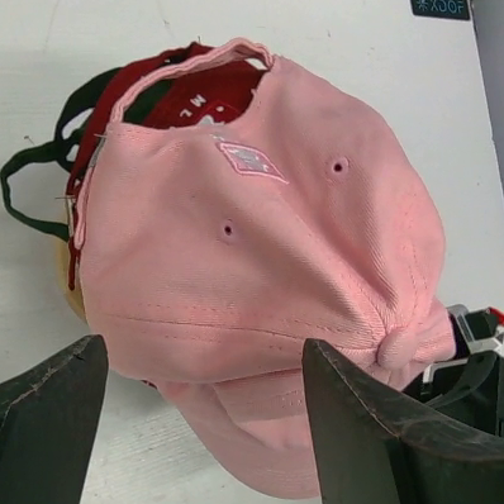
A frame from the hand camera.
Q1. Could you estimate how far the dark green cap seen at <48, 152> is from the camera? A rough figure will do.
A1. 25cm.

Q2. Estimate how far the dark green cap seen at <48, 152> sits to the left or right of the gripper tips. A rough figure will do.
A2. Left 8cm.

